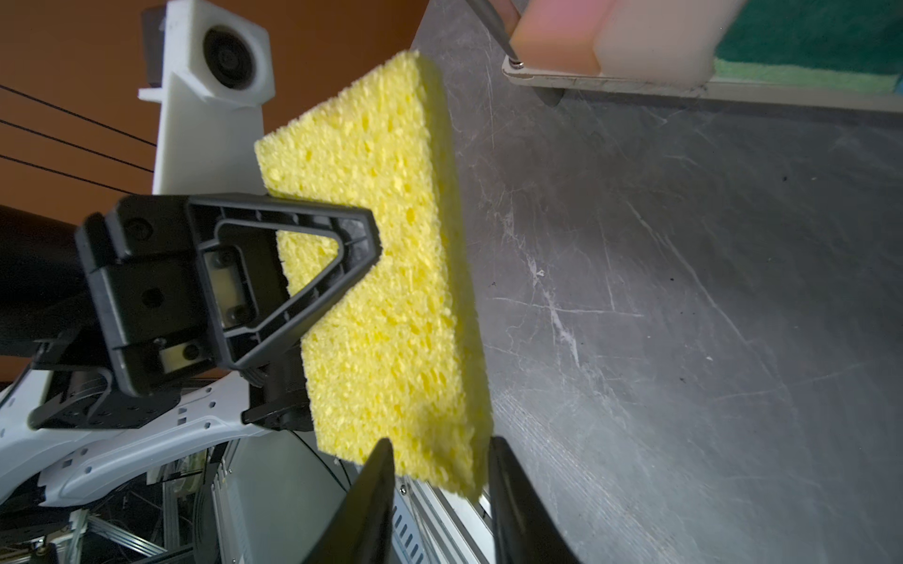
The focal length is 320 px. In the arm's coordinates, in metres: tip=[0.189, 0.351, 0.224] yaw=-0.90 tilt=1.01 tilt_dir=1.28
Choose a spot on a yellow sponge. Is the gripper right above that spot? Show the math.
Yellow sponge: pixel (393, 349)
Going straight down, the gripper lands at: (444, 452)
Error right in the image ≈ -0.012 m
Error up in the image ≈ 0.029 m
Image right, in the arm's axes = (cos(yaw), sin(yaw)) = (cos(-0.90), sin(-0.90)) = (0.622, -0.783)
Image up, in the arm's axes = (-sin(yaw), cos(yaw)) = (0.783, 0.622)
Move = error right · image right + error up · image up = -0.012 · (0.622, -0.783) + 0.029 · (0.783, 0.622) = (0.015, 0.027) m
New position = tip + move = (0.189, 0.351) + (0.015, 0.027) = (0.204, 0.378) m
Distance to move = √(0.015² + 0.027²) = 0.031 m
Lined up (within 0.02 m)? 0.031 ≥ 0.02, so no
